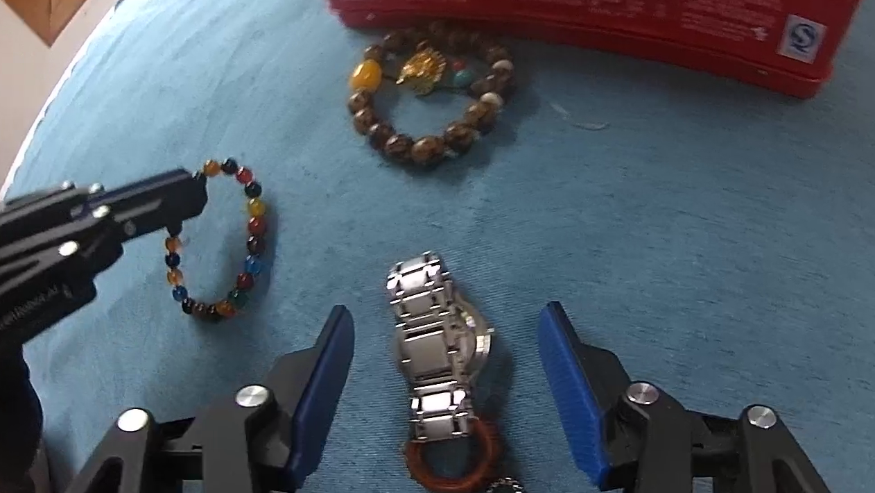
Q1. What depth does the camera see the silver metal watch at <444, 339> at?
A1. 11.8 cm

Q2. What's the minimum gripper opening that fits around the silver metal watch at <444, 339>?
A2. 2.9 cm

